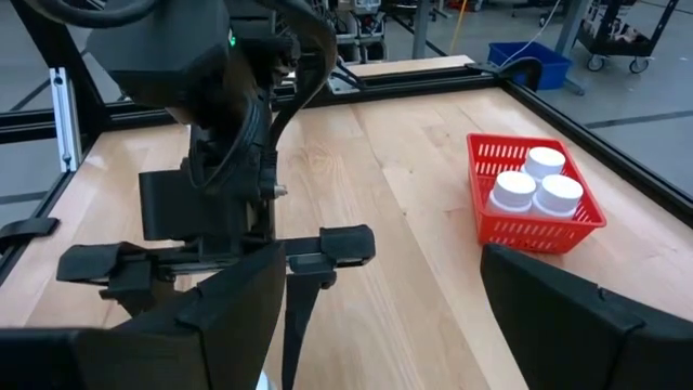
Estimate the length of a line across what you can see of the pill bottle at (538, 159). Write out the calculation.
True span ≈ 3.5 cm
Endpoints: (529, 150), (553, 174)
Span in pixels = √((553 - 529)² + (174 - 150)²) = 34 px
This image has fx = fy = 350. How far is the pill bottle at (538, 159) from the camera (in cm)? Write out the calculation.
Depth = focal length × true span / span in pixels = 350 × 3.5 / 34 = 36.0 cm
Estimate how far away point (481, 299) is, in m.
0.321
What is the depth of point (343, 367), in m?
0.277
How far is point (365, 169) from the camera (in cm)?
48.2
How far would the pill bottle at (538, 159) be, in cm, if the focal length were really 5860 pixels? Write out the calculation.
Depth = focal length × true span / span in pixels = 5860 × 3.5 / 34 = 603.2 cm
